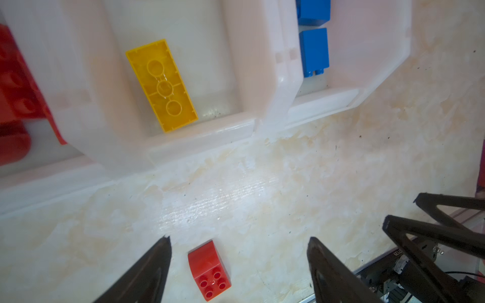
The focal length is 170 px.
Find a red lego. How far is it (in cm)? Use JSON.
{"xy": [208, 269], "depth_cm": 18.9}
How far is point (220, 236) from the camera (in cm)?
21.0
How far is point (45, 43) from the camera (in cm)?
7.6
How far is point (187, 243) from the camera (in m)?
0.20
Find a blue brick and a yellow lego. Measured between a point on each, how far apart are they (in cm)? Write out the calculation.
Blue brick: at (314, 41), depth ≈ 18.2 cm
Yellow lego: at (150, 59), depth ≈ 13.5 cm
Gap in the image plane ≈ 15.6 cm
Depth gap = 18.2 − 13.5 = 4.7 cm
Straight-line distance = √(gap in the image plane² + depth gap²) = √(15.6² + 4.7²) = 16.3 cm
